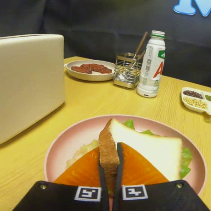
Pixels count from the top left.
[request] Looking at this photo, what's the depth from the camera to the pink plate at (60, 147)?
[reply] 8.0 in
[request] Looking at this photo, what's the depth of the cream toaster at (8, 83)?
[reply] 6.8 in
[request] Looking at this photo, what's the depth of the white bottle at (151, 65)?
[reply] 13.7 in
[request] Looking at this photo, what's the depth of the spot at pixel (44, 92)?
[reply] 9.8 in
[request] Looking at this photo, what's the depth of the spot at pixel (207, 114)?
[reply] 12.8 in
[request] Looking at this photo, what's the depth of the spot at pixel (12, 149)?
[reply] 7.6 in
